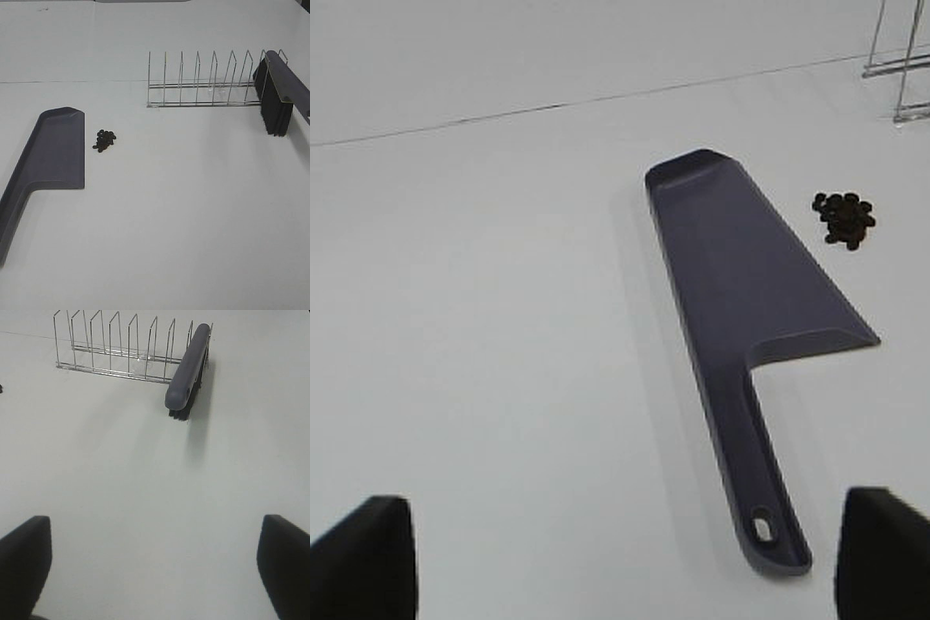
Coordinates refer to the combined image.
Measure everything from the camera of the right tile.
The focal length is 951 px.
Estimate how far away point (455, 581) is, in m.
0.41
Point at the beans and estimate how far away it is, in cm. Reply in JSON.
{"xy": [847, 217], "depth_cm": 56.5}
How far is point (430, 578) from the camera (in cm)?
41.0
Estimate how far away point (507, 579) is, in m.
0.41
